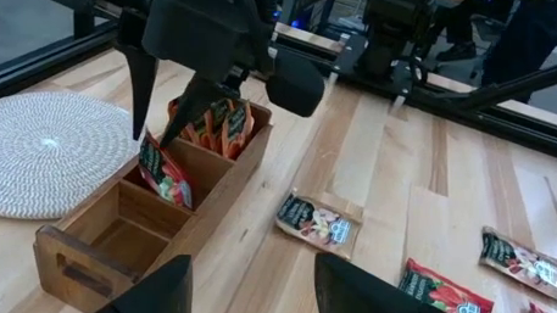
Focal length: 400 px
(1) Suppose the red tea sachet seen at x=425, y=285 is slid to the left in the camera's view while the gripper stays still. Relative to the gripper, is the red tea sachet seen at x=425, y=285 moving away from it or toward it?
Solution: toward it
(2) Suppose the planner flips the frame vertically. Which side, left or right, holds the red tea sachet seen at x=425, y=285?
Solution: right
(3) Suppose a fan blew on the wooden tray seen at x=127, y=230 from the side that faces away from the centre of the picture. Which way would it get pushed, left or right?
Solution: right
